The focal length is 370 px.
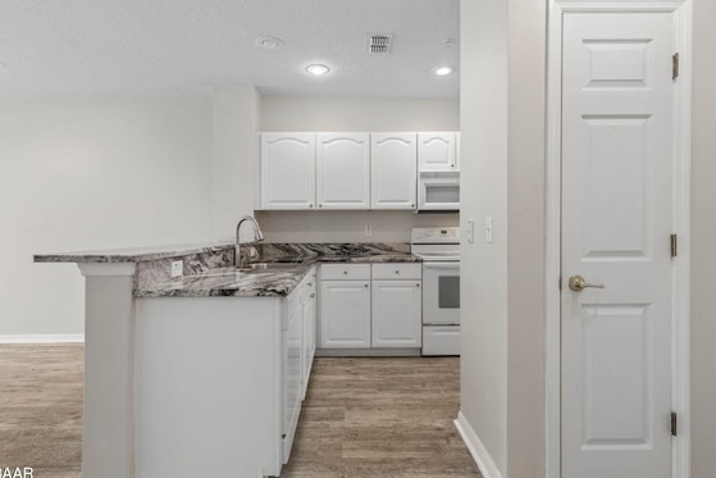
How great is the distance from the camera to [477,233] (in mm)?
1976

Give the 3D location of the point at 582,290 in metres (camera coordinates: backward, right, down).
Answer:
(-1.64, 0.95, 0.22)

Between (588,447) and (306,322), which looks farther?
(306,322)

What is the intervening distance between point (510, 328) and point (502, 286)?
181 millimetres

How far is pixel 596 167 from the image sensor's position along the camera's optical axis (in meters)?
1.63

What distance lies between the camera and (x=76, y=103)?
12.6ft

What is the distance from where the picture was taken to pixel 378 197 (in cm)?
379

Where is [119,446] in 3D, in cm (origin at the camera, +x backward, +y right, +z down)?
(-154, -101, 88)

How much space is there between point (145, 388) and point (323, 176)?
101 inches

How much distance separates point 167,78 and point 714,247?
4105 millimetres

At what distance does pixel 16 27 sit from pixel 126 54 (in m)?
0.68

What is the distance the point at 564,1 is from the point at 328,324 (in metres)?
2.88

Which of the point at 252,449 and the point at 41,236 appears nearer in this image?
the point at 252,449

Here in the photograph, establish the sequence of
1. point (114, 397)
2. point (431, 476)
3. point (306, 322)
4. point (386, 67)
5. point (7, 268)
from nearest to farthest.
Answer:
point (114, 397), point (431, 476), point (306, 322), point (386, 67), point (7, 268)

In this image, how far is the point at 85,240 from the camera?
3.92 m

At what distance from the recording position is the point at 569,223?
1.63 metres

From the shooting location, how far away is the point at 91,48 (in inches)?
108

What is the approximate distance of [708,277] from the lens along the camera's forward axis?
1.70 metres

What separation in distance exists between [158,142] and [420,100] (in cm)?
296

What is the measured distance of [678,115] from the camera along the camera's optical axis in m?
1.64

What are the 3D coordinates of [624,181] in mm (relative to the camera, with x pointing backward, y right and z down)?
(-1645, 1145, -252)

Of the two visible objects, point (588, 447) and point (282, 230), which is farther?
point (282, 230)

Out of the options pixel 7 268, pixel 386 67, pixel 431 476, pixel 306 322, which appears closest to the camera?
pixel 431 476
